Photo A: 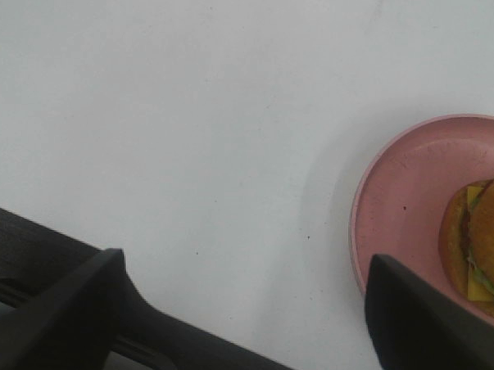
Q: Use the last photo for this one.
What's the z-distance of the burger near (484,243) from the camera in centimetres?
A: 26
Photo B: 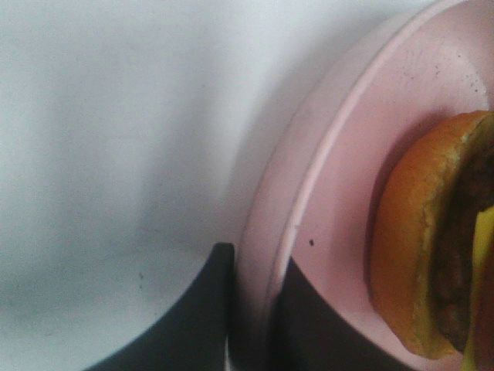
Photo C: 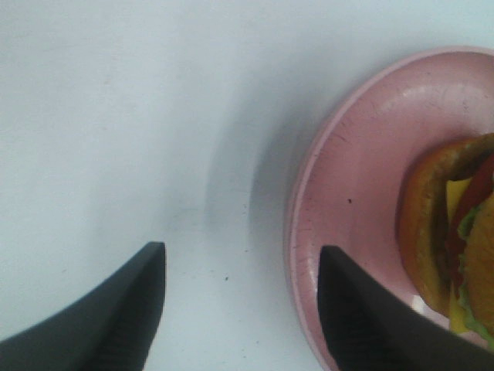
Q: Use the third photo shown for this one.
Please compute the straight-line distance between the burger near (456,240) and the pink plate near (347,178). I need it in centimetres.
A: 6
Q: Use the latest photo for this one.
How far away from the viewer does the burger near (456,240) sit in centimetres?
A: 18
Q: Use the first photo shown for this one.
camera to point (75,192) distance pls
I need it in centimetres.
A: 33
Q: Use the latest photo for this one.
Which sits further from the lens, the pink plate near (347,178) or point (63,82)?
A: pink plate near (347,178)
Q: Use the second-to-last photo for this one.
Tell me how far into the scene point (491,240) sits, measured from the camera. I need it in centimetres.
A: 11
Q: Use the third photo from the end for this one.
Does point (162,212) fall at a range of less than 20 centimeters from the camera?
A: no
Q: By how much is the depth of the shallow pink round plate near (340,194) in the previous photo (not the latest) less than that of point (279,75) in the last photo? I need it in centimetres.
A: 6
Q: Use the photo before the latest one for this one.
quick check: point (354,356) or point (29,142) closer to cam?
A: point (354,356)
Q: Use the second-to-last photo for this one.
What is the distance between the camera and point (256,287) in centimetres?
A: 9
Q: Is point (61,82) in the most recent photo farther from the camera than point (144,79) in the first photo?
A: no
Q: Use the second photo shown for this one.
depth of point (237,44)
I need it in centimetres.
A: 11
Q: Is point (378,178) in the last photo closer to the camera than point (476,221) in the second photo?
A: no
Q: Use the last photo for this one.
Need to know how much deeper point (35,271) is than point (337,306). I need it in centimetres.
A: 7
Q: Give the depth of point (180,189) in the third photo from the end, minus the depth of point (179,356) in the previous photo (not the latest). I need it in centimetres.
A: 27
